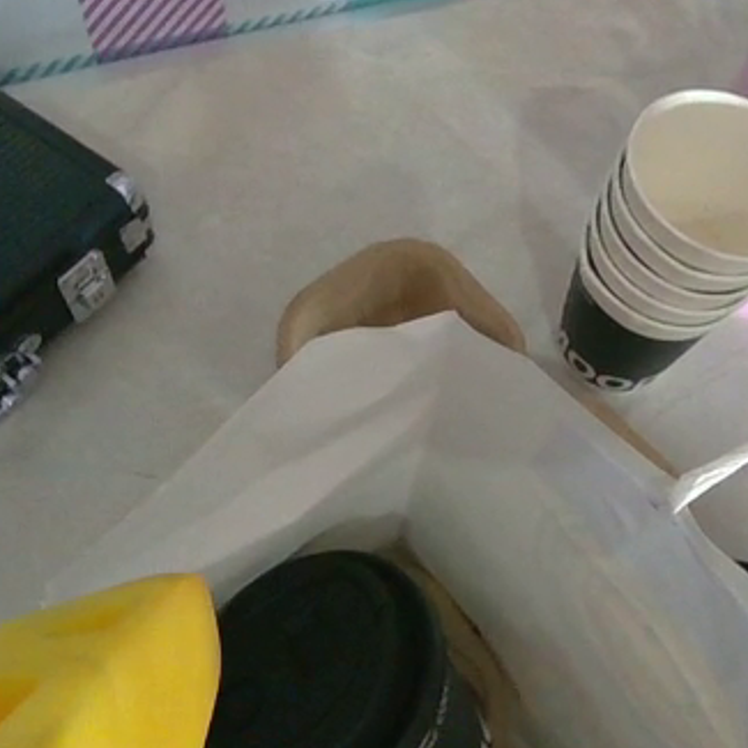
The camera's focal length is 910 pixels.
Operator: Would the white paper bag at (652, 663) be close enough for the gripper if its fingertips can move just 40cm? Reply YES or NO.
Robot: YES
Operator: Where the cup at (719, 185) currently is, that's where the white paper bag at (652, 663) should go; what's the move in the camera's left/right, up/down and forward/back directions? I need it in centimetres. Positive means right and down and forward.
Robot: [+5.1, -15.8, +13.2]
